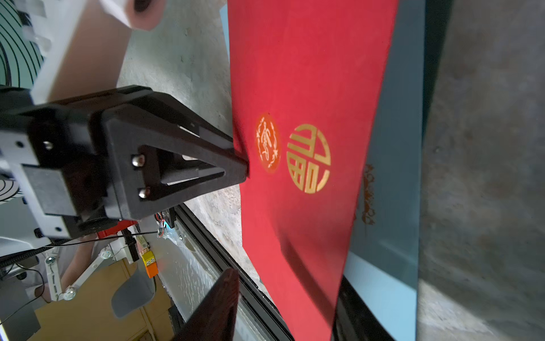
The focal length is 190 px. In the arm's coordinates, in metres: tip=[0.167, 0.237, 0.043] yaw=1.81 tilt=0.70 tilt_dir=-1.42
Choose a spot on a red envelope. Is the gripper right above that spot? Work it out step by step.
Red envelope: at (309, 50)
Going straight down, the gripper lands at: (300, 253)
Gap right in the picture ≈ -0.002 m
Gap up in the picture ≈ 0.093 m
Picture right, in the arm's axes = (cos(yaw), sin(yaw)) = (cos(1.81), sin(1.81)) = (-0.237, 0.972)
Picture up, in the arm's axes = (-sin(yaw), cos(yaw)) = (-0.972, -0.237)
Move = gap right × picture right + gap up × picture up = -0.002 × (-0.237, 0.972) + 0.093 × (-0.972, -0.237) = (-0.090, -0.024) m
Target = tip + move = (0.167, 0.237) + (-0.090, -0.024) = (0.077, 0.213) m
Distance to move = √((-0.090)² + (-0.024)²) = 0.093 m
Lined up (within 0.02 m)? 0.093 ≥ 0.02, so no
